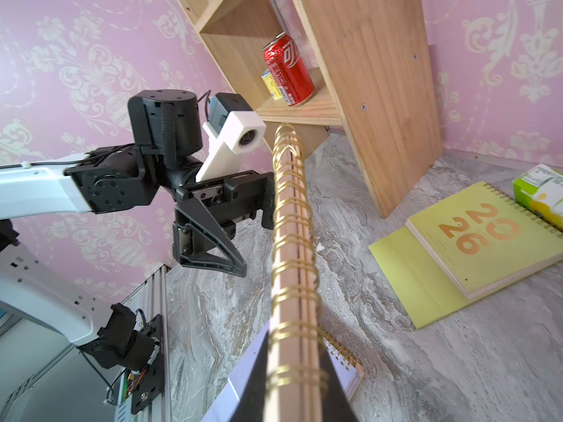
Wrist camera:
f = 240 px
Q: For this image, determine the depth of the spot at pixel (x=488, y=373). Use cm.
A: approx. 25.6 cm
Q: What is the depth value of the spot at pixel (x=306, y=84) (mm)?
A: approx. 462 mm
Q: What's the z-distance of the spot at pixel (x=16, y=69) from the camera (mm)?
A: approx. 531 mm
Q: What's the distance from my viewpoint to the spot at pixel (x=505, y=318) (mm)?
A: approx. 277 mm
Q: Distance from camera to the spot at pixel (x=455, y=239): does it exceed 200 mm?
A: yes
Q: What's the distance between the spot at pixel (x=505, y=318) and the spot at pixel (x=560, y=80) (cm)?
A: approx. 30.4 cm
